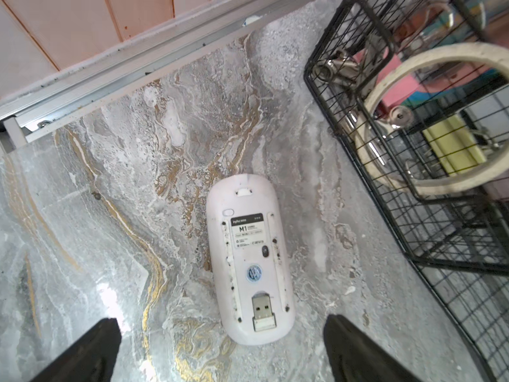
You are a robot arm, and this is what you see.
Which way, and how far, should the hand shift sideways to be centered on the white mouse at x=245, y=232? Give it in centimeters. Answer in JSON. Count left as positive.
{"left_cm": -1.6}
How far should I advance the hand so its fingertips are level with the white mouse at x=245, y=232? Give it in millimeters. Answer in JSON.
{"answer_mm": 60}
